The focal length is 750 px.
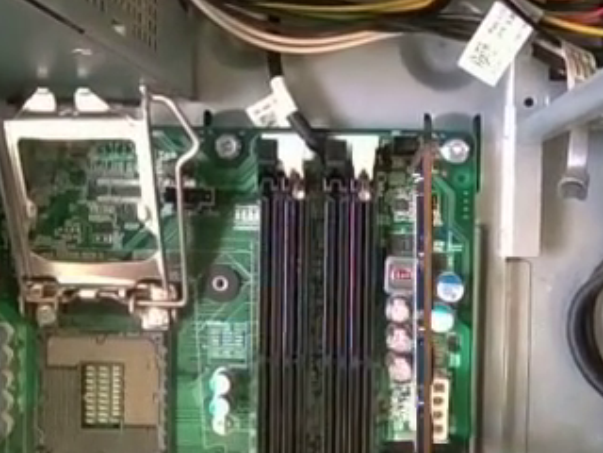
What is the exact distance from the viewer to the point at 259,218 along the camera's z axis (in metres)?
0.238

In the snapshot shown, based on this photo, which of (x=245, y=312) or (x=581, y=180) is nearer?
(x=581, y=180)

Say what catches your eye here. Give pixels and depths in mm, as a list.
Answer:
- ram (423, 321): 223 mm

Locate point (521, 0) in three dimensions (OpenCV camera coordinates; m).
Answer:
(0.060, -0.061, 0.197)

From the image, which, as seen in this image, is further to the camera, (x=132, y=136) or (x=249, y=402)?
(x=249, y=402)

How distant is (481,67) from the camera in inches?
8.23

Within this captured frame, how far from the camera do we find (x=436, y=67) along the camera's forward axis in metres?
0.243

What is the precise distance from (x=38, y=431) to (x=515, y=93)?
18.7cm

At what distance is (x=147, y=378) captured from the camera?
9.50 inches

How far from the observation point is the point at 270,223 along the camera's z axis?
23.4cm

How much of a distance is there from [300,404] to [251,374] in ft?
0.063

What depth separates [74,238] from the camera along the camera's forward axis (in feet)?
0.804

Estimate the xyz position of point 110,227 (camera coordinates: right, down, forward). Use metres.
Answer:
(-0.060, 0.000, 0.244)

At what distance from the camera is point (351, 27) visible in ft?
0.778

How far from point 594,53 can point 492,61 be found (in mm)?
31

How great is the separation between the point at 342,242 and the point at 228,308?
0.140 ft

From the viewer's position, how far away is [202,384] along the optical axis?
24.2 centimetres
